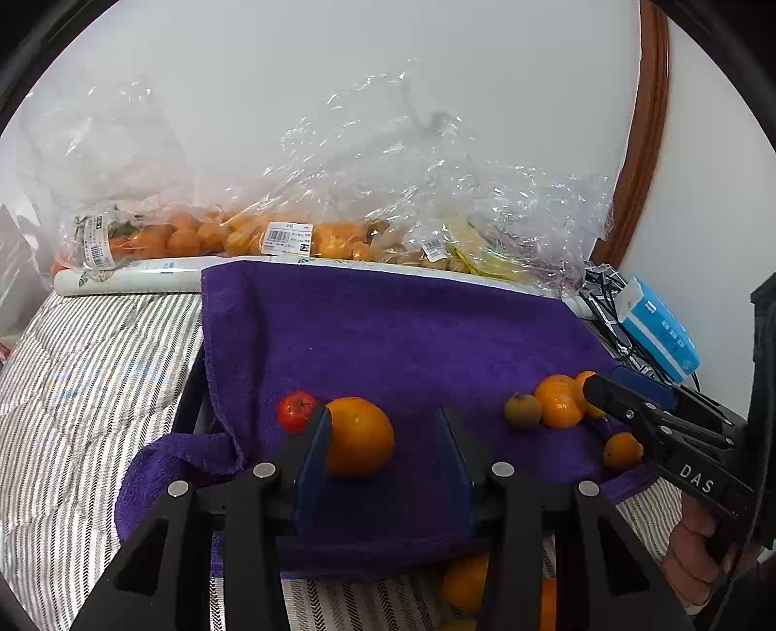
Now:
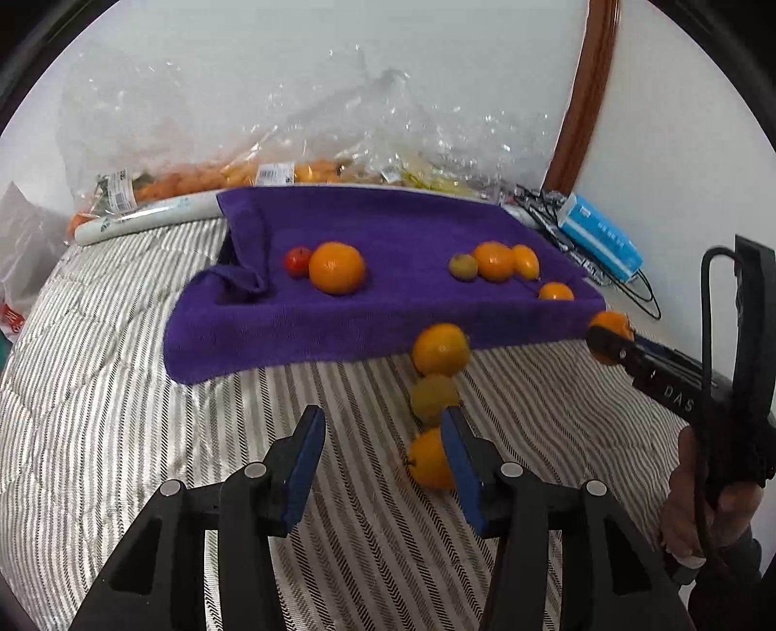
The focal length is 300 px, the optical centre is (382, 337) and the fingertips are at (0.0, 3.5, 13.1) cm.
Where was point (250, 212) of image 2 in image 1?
[238, 312]
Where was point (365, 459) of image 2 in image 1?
out of view
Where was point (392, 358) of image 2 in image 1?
[417, 580]
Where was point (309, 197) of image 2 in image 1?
[325, 284]
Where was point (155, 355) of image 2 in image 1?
[111, 511]
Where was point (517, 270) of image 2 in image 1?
[586, 412]
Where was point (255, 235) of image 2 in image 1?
[243, 351]
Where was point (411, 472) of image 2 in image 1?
out of view
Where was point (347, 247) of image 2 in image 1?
[368, 404]
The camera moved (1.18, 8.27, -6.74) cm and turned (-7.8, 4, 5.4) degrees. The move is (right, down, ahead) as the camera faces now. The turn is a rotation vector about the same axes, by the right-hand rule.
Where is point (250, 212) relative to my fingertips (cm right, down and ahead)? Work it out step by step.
Same point in image 1: (238, 312)
Lens distortion: too large to triangulate
Estimated depth ≈ 23.8 cm
Right of the camera ≈ -12.1 cm
Down from the camera ≈ -11.4 cm
From the fingertips = (right, down, depth) - fingertips = (-12.1, -11.4, 23.8) - (0.0, 3.5, 13.1) = (-12.1, -14.9, 10.7) cm
Between the fingers? no
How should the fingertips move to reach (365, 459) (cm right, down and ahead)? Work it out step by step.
Same point in image 1: out of view, so can't triangulate
Estimated depth ≈ 14.1 cm
Right of the camera ≈ -0.8 cm
Down from the camera ≈ 6.1 cm
From the fingertips = (right, down, depth) - fingertips = (-0.8, 6.1, 14.1) - (0.0, 3.5, 13.1) = (-0.8, 2.6, 1.0) cm
Between the fingers? no
